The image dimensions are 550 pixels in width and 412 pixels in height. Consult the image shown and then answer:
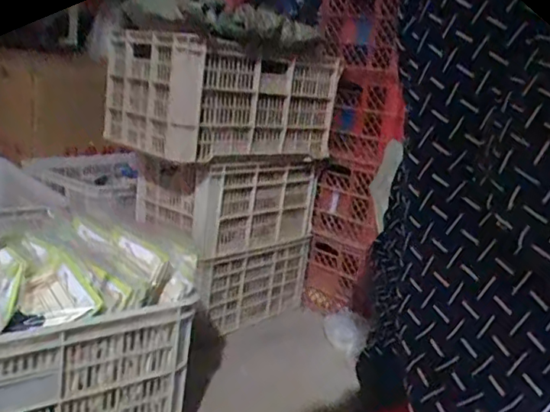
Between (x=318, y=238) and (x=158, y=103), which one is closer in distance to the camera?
(x=158, y=103)

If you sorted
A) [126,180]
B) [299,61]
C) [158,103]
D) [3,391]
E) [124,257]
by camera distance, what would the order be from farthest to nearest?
[126,180]
[299,61]
[158,103]
[124,257]
[3,391]

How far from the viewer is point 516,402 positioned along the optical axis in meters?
0.18

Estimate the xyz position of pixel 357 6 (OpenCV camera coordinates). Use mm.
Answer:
(217, -527, 1515)

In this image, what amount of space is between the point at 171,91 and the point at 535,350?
44.52 inches

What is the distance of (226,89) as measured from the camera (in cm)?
126.7

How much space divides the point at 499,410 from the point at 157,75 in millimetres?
1188

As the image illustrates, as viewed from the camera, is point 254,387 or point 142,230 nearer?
point 142,230

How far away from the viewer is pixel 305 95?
143.2 centimetres

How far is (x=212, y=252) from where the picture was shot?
52.92 inches

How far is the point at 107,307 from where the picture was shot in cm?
82.7

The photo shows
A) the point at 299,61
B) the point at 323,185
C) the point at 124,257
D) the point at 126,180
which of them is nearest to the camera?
the point at 124,257

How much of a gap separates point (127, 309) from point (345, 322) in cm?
73.7

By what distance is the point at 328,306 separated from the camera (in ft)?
5.38

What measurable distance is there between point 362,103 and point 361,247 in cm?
39.3

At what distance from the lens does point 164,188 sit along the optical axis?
1.41m

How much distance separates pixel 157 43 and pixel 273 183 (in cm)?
44.0

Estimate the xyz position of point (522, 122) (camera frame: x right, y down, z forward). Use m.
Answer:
(0.084, -0.028, 0.194)

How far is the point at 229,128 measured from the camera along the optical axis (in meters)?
1.28

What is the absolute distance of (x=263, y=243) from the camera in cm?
149.8

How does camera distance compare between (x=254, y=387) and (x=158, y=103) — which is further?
(x=254, y=387)

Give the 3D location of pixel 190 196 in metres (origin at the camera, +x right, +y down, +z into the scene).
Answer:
(-0.196, -0.022, 1.331)

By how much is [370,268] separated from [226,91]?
0.61 meters
